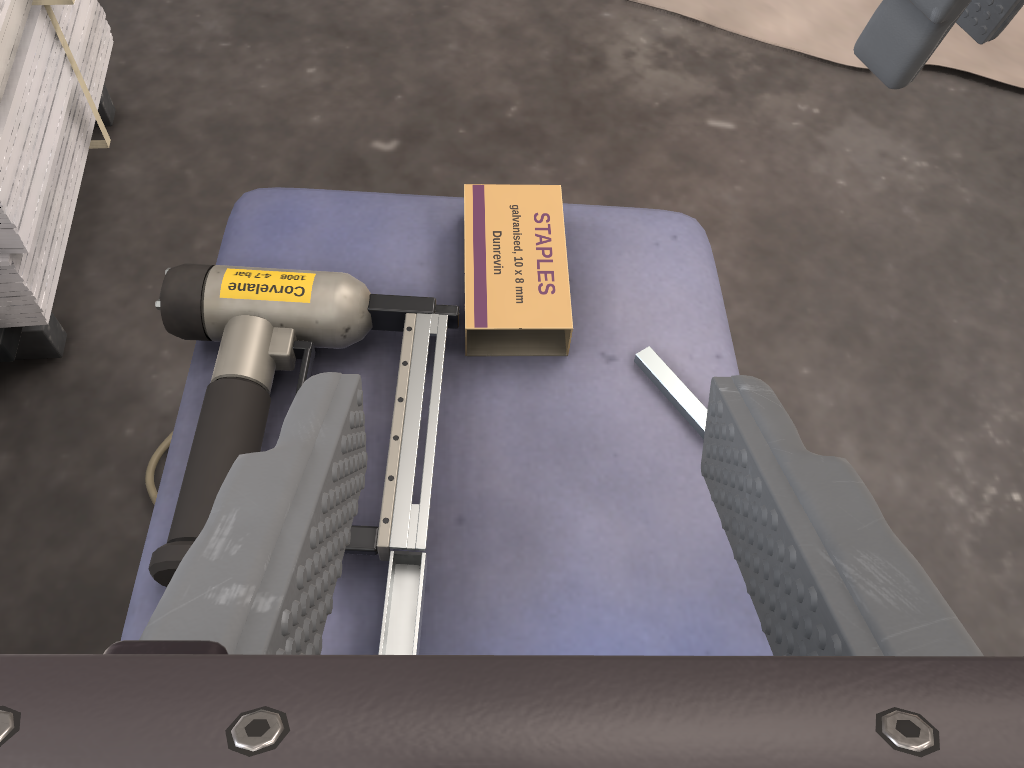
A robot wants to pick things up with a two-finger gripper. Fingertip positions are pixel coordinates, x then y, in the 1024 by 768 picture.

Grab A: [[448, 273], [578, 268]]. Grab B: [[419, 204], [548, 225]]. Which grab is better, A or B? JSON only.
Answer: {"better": "A", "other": "finger_hits_object"}

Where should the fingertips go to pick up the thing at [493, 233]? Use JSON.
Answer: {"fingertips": [[447, 276], [578, 276]]}

